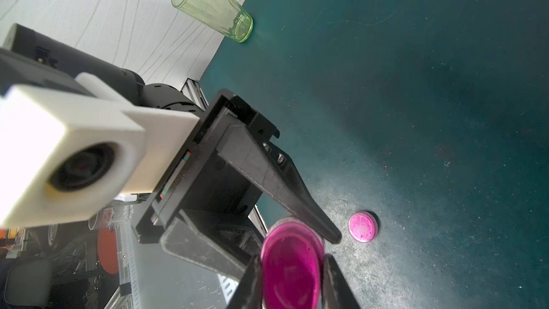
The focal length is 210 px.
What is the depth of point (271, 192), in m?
0.113
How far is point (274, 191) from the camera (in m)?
0.113
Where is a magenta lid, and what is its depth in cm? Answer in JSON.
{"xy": [293, 246], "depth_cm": 9.1}
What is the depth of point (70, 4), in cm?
40.0
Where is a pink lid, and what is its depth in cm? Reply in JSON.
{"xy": [363, 223], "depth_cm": 26.4}
